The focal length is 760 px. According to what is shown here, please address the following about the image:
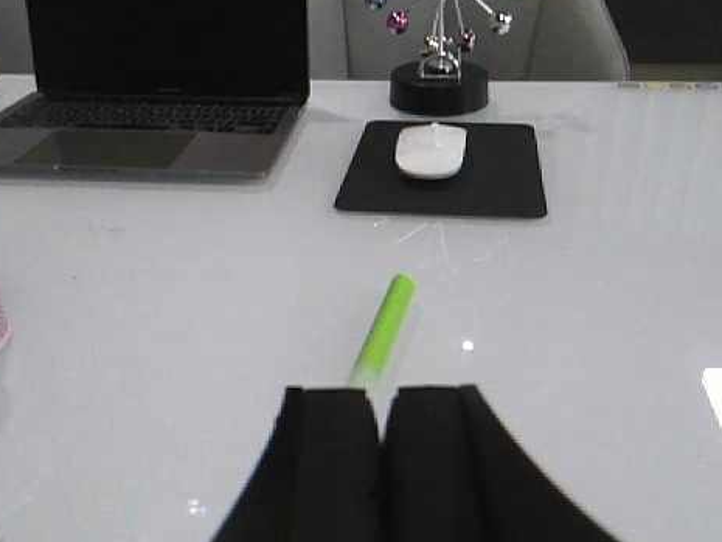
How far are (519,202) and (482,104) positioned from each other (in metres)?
0.234

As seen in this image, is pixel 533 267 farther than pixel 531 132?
No

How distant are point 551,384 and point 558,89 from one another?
0.521 m

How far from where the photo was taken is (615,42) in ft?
2.955

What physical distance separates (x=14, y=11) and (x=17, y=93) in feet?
1.307

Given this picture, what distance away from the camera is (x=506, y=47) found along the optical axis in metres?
0.995

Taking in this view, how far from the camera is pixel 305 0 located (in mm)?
773

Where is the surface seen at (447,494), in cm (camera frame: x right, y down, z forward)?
(1.1, 2.7, 9.4)

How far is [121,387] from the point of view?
0.411 m

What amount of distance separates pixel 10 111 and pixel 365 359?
1.822 ft

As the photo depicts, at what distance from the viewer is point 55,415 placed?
15.44 inches

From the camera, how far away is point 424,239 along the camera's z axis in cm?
54.7

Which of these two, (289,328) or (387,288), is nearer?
(289,328)

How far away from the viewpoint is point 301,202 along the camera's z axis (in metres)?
0.604

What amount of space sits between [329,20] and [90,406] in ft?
2.366

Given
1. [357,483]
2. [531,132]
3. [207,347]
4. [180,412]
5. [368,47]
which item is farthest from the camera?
[368,47]

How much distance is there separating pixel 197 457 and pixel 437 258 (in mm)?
224

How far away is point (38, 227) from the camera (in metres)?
0.575

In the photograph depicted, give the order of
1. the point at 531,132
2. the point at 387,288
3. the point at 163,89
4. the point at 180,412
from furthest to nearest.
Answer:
the point at 163,89 → the point at 531,132 → the point at 387,288 → the point at 180,412

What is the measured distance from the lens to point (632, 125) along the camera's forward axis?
0.739 meters

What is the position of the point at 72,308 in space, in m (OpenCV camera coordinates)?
(-0.178, 0.023, 0.477)

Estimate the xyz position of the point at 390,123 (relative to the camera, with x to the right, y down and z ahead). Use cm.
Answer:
(2.9, -14.6, 75.2)

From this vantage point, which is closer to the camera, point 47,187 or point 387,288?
point 387,288
